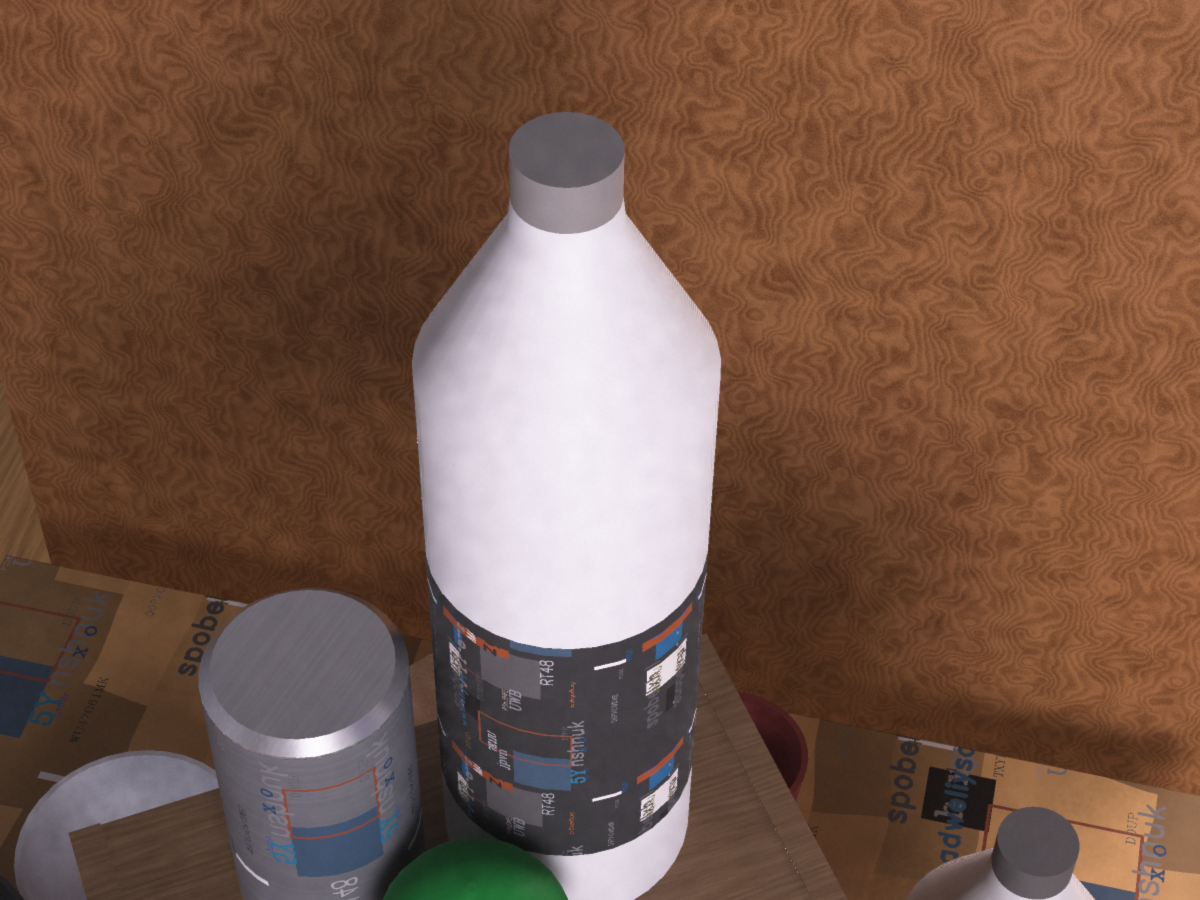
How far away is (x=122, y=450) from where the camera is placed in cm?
130.8

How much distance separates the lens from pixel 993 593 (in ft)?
3.996

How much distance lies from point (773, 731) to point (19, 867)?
1.256 ft

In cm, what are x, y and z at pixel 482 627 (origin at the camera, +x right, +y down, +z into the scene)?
(-3.5, 5.3, 67.5)

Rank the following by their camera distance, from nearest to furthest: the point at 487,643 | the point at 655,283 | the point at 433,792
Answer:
the point at 655,283
the point at 487,643
the point at 433,792

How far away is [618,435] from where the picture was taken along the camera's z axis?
0.611 meters

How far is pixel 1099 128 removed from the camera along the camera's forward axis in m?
0.976

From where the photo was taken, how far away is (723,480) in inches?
47.35

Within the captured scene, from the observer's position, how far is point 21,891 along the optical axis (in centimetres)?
111.8

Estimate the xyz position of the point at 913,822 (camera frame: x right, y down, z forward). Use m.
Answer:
(0.166, 0.198, 1.196)

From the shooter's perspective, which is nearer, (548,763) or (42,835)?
(548,763)

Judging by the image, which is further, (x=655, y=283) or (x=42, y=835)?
(x=42, y=835)

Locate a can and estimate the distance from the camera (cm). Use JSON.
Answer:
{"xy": [313, 746], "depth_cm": 68.8}

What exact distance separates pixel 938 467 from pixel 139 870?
51.2cm

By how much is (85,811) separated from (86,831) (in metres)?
0.381

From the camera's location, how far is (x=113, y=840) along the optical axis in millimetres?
804

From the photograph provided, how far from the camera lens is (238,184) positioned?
1.126m

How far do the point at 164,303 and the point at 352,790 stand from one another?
0.553 meters
